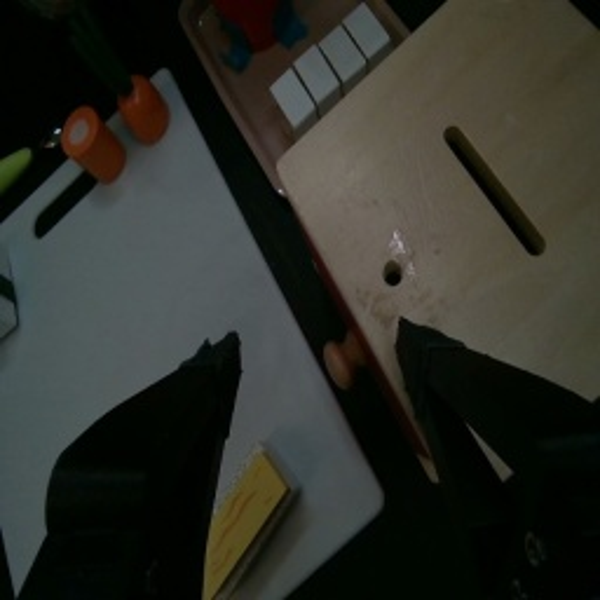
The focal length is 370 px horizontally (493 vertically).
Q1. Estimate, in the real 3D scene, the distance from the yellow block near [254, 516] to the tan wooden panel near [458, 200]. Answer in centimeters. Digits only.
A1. 17.6

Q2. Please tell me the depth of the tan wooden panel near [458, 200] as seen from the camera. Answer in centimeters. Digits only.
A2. 15.8

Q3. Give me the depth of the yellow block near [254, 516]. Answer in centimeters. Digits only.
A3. 22.4

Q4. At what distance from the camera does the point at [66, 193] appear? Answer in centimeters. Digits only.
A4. 36.6

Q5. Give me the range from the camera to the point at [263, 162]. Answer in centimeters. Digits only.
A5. 30.7

